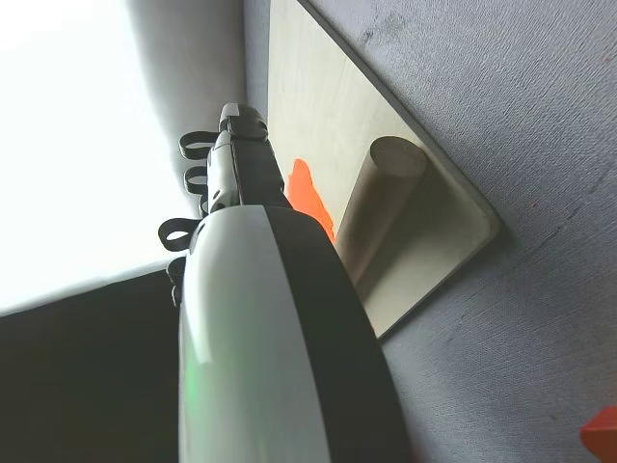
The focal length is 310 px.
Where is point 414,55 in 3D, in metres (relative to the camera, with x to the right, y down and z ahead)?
(0.041, -0.089, 0.131)

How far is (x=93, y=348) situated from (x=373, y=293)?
20.28 inches

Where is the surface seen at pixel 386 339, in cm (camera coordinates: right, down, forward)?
(5.2, 6.4, 23.8)

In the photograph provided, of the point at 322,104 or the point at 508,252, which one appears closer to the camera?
the point at 508,252

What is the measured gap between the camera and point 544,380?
0.404 ft

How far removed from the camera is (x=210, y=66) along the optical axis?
317 millimetres

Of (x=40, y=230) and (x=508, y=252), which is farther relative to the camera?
(x=40, y=230)

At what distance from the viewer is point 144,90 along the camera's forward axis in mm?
313

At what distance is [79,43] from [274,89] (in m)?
0.185

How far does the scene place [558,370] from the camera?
0.380ft

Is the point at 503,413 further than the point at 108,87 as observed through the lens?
No

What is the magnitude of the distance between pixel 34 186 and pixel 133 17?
0.233 metres

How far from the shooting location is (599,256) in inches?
3.62

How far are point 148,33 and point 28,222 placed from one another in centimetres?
29.2

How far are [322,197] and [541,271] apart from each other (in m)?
0.166

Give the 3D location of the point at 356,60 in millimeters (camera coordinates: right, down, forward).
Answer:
(19, -106, 161)

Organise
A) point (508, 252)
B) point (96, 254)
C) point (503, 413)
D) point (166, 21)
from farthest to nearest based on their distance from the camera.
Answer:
point (96, 254) > point (166, 21) > point (503, 413) > point (508, 252)

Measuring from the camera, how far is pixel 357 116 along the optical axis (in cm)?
17.2

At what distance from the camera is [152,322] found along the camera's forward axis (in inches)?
20.61

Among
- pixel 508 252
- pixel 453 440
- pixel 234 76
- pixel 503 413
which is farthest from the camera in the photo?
pixel 234 76

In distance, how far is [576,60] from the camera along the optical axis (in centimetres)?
8.2

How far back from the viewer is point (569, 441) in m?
0.120

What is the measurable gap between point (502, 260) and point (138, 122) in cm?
38.5
